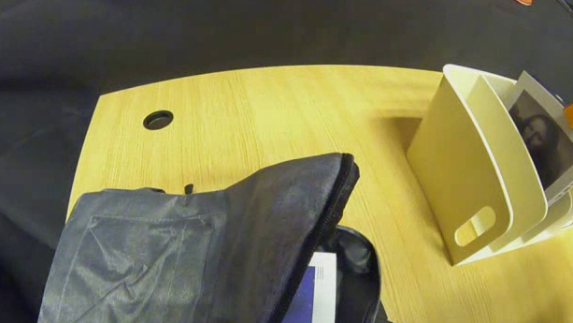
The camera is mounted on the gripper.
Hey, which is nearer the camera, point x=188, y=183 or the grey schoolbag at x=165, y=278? grey schoolbag at x=165, y=278
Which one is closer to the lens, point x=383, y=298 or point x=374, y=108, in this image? point x=383, y=298
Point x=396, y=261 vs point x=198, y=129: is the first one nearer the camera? yes
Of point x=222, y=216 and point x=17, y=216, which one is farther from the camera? point x=17, y=216
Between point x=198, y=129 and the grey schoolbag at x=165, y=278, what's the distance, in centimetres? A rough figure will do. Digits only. 29
